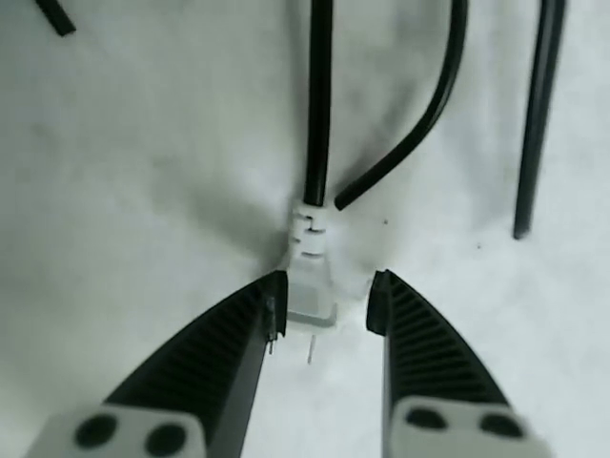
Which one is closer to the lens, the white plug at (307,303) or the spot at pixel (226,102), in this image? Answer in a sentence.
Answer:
Of the two, the white plug at (307,303) and the spot at pixel (226,102), the one nearest the camera is the spot at pixel (226,102).
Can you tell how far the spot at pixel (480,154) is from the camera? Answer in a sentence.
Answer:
The spot at pixel (480,154) appears at a camera distance of 103 mm.
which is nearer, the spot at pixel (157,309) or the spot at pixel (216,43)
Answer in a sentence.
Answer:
Of the spot at pixel (157,309) and the spot at pixel (216,43), the camera is closer to the spot at pixel (216,43).
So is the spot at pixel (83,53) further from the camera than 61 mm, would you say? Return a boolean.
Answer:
True
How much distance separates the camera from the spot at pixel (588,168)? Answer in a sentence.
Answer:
The picture puts the spot at pixel (588,168) at a depth of 103 mm.
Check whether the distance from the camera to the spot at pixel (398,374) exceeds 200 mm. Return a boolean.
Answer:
False
